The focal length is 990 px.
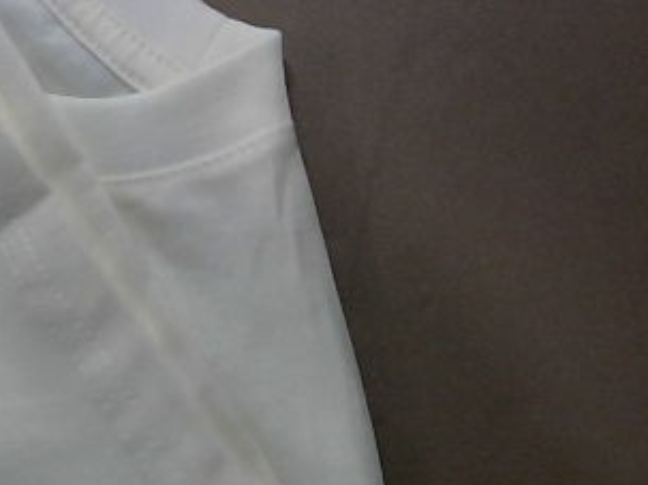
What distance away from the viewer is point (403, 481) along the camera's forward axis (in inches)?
8.99

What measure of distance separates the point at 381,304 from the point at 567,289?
0.041m

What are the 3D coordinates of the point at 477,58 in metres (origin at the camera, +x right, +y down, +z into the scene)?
(0.036, -0.043, 0.237)

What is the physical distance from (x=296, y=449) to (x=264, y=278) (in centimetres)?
3.9

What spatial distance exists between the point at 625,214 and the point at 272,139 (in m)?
0.081

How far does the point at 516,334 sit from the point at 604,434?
28 mm

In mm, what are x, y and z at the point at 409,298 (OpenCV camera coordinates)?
(19, 13, 232)

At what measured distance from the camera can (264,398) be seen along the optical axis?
22.8 cm

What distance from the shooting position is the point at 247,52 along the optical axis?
237 mm

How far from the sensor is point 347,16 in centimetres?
23.9

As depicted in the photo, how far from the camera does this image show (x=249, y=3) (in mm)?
241

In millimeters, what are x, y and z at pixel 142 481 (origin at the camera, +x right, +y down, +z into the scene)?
(-42, 55, 228)

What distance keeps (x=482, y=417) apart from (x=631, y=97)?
80mm

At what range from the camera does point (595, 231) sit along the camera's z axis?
9.15 inches

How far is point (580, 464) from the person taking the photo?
0.227 meters

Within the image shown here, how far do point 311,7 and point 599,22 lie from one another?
2.62 inches

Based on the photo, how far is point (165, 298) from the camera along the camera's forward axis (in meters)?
0.232

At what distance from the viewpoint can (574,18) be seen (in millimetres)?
237
